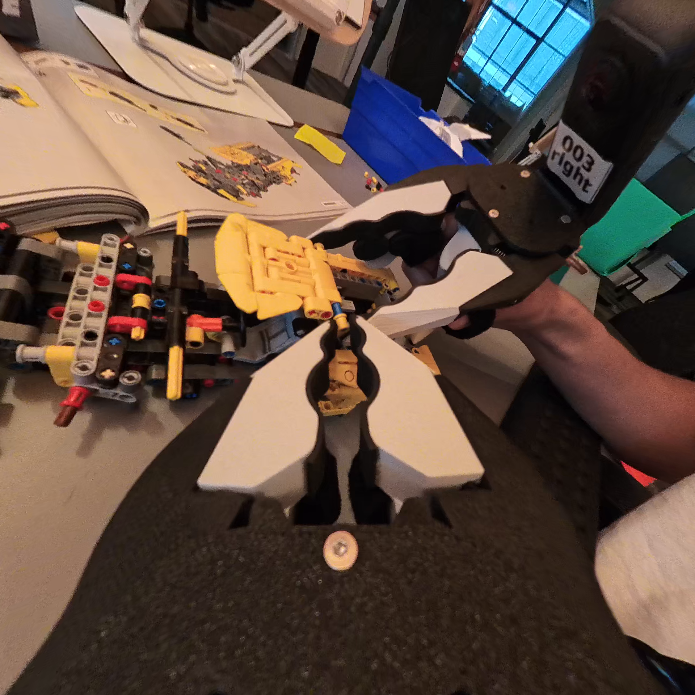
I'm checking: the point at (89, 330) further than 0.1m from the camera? Yes
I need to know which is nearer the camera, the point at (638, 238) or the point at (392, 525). point at (392, 525)
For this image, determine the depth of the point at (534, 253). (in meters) 0.165
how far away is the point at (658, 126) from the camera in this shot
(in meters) 0.123
